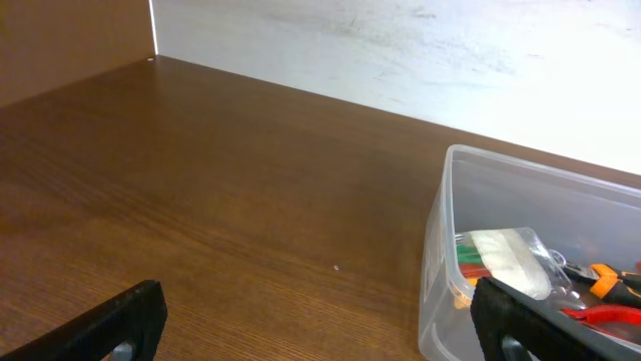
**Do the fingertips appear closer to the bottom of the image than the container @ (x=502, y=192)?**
yes

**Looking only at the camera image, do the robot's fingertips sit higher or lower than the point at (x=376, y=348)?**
higher

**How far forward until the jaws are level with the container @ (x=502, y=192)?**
about 0.215 m

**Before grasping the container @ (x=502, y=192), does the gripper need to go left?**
no

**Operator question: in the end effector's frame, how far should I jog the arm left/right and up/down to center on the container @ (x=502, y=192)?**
right by 0.180 m, then down by 0.080 m

